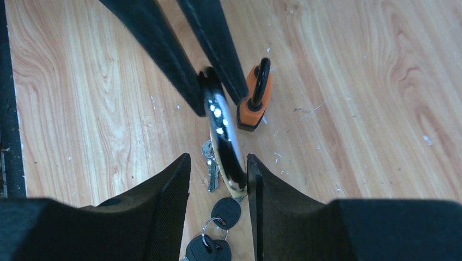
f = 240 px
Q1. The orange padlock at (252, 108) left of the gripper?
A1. No.

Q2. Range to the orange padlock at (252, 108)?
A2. Approximately 16.7 cm.

